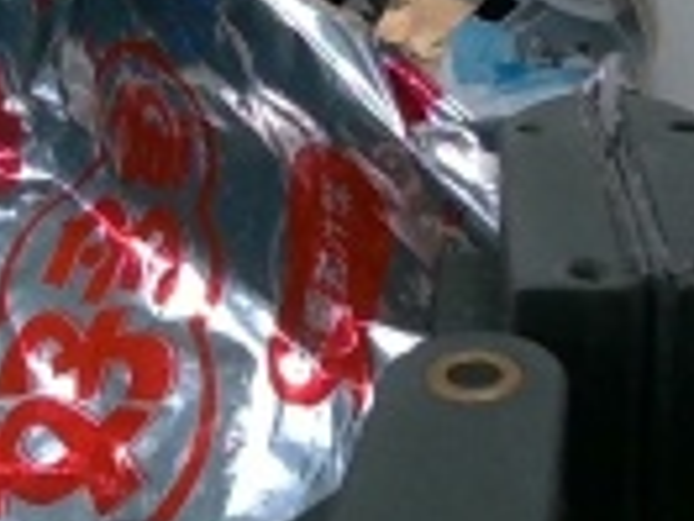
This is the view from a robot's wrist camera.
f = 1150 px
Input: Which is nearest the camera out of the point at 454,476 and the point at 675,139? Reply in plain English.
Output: The point at 454,476 is nearer.
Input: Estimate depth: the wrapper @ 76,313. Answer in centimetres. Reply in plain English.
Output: That's 12.0 cm.
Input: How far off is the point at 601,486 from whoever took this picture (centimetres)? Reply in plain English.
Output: I'd say 8.3 cm.
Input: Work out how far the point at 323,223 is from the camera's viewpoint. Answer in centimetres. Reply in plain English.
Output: About 12.0 cm.
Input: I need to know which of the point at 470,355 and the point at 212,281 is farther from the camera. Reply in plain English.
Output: Probably the point at 212,281.
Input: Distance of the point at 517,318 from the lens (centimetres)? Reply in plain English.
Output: It's 8.0 cm away.
